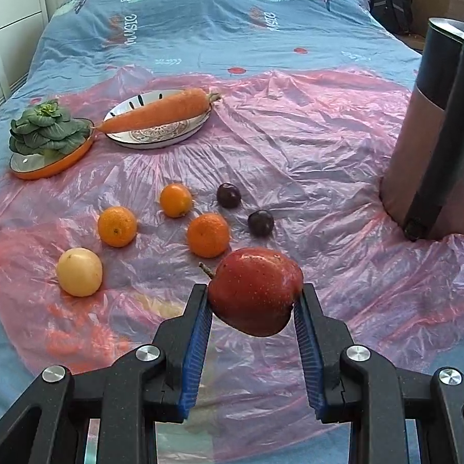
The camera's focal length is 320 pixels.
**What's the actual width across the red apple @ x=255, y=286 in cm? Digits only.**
2.9

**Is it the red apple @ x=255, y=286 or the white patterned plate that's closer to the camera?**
red apple

